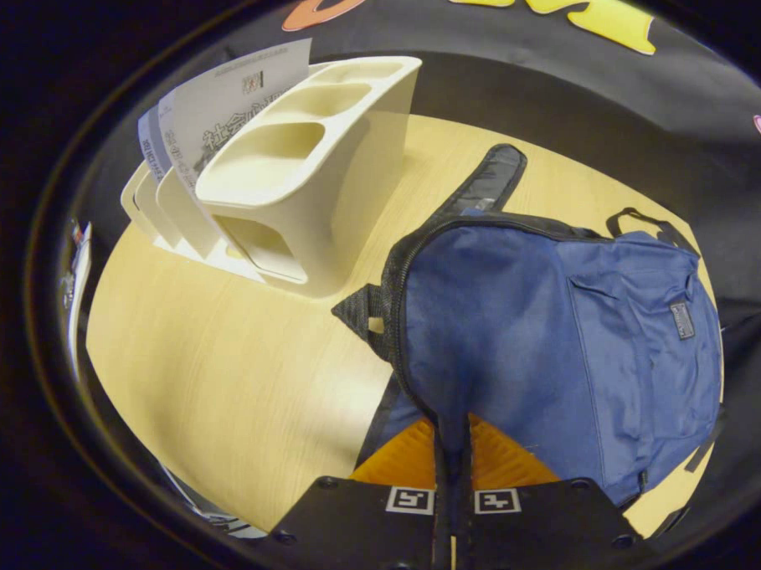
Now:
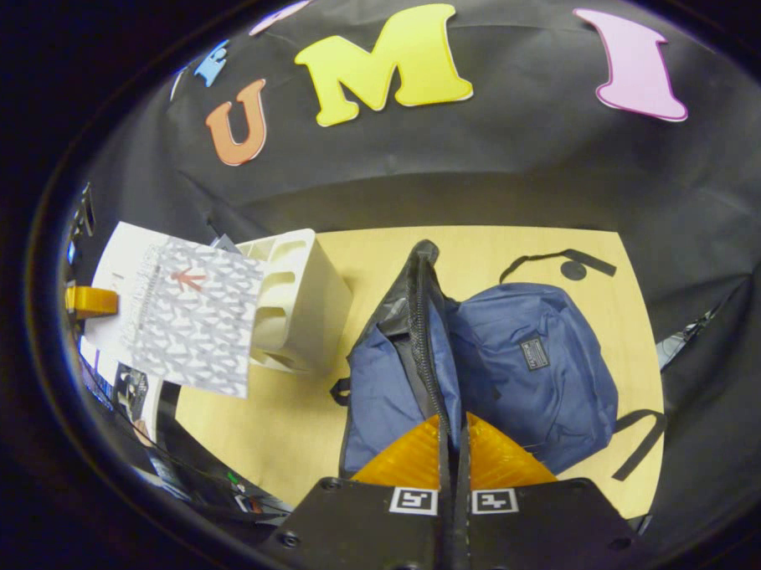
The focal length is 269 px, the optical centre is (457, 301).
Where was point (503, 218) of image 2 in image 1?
[606, 164]
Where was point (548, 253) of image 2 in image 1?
[650, 216]
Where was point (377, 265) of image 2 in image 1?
[443, 155]
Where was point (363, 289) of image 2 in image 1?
[426, 176]
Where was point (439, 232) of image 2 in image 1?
[529, 149]
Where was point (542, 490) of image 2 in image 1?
on the gripper
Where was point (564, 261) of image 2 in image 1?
[658, 231]
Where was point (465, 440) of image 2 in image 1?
on the gripper
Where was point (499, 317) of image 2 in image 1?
[653, 268]
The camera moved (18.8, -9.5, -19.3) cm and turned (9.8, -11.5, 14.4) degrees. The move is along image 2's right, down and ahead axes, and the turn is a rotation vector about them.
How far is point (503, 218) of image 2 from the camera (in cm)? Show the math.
Match in image 1: (606, 164)
Lens distortion: too large to triangulate
Estimated depth ≈ 58.9 cm
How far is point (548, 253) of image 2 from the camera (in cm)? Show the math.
Match in image 1: (650, 216)
Lens distortion: too large to triangulate
Estimated depth ≈ 54.4 cm
